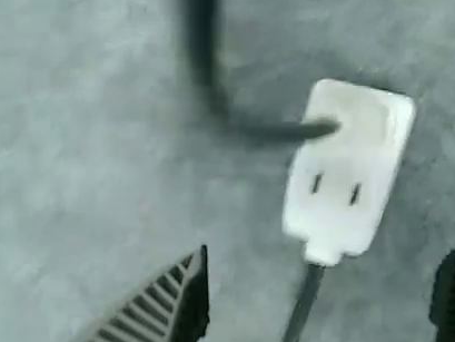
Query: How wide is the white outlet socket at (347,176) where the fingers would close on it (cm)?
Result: I'd estimate 3.1 cm.
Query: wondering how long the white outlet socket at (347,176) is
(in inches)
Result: Probably 2.3 in.
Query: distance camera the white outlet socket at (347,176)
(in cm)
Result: Around 14.9 cm.
